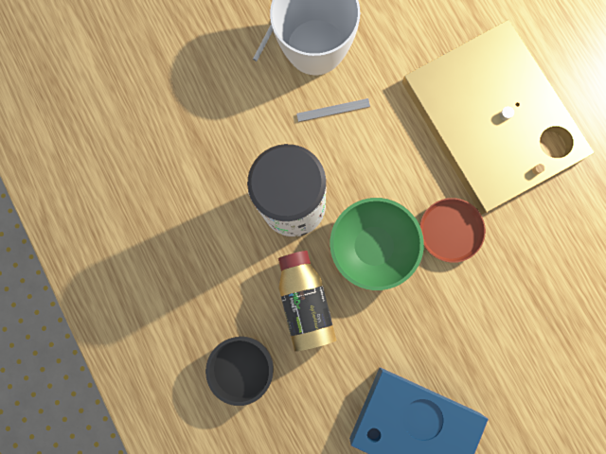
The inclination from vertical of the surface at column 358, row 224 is 53°.
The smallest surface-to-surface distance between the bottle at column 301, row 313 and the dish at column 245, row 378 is 0.9 inches.
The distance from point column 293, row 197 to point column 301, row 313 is 4.9 inches.
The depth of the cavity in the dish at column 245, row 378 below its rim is 0.7 inches.
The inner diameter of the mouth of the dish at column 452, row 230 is 2.5 inches.
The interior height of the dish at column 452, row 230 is 0.3 inches.
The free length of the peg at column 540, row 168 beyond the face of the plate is 0.4 inches.
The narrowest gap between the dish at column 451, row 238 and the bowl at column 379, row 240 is 0.4 inches.
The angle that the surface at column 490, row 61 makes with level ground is 0°.
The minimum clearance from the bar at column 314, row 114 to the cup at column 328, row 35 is 1.4 inches.
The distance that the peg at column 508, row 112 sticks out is 0.4 inches.
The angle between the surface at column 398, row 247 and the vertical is 57°.
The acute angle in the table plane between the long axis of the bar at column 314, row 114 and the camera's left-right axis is 12°.
